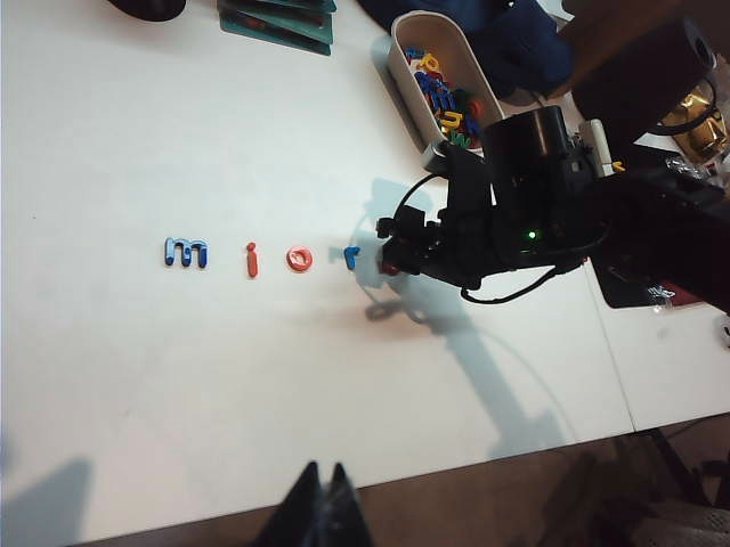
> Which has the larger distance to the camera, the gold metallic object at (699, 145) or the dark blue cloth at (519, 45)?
The gold metallic object.
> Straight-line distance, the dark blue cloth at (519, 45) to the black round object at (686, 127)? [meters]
0.408 m.
